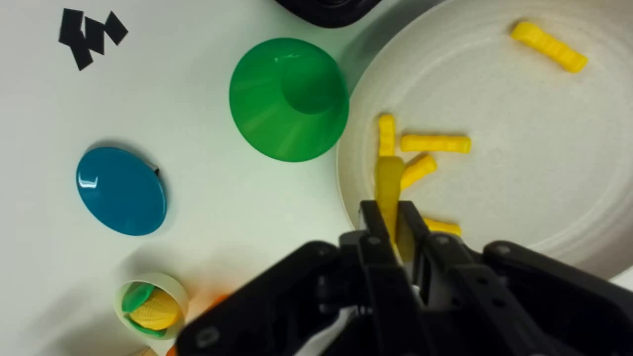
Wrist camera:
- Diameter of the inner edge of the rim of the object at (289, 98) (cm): 7
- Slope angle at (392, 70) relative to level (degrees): 47
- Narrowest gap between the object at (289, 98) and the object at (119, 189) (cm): 14
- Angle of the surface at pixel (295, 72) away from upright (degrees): 59
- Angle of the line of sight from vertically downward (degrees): 25
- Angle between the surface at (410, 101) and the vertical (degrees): 85
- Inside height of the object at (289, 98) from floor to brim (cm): 7
